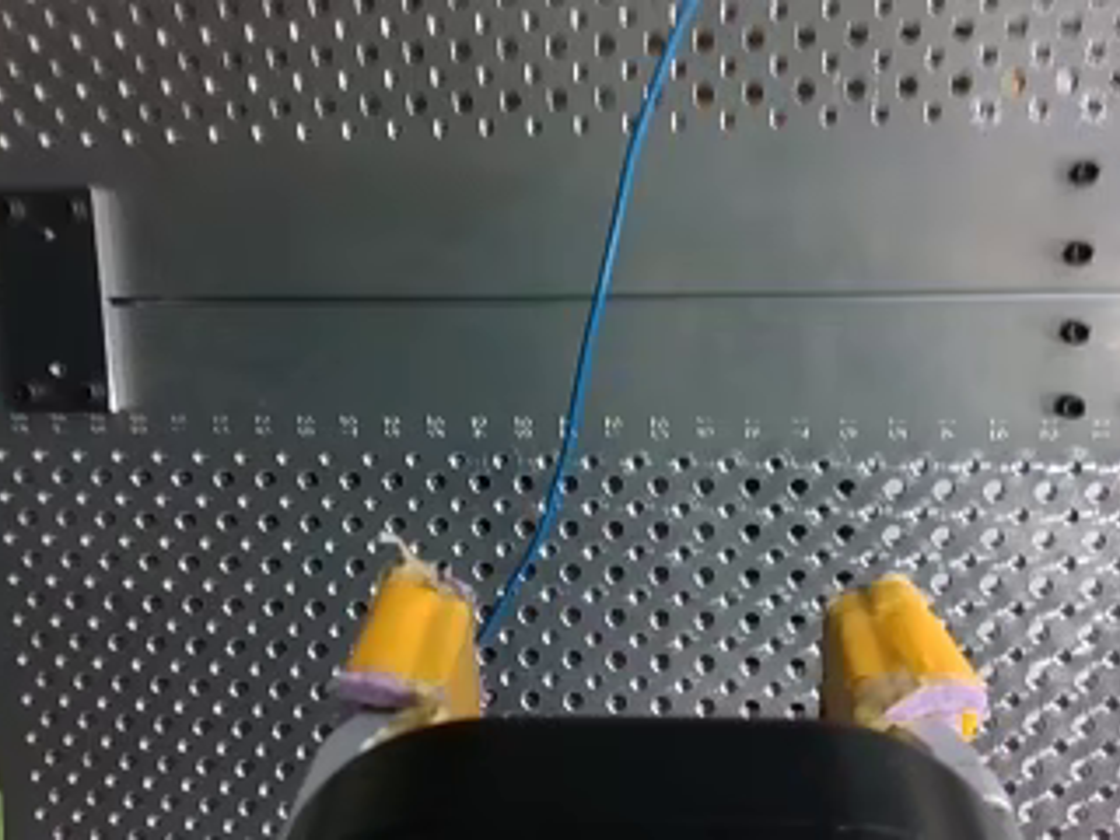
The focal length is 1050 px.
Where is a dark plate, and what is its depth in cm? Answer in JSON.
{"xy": [54, 299], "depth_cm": 47.4}
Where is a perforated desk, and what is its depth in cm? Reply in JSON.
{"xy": [943, 526], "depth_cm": 44.3}
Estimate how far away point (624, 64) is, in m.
0.43
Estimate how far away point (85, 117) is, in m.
0.46
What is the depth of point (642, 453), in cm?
45.5
